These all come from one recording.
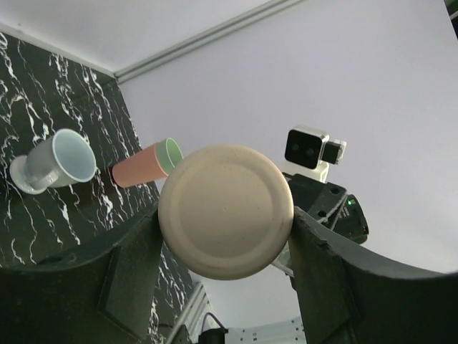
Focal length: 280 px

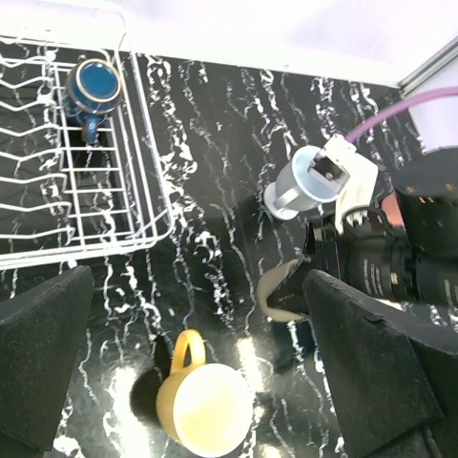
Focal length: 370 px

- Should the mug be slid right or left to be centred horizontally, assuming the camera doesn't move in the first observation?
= right
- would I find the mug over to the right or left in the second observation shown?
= left
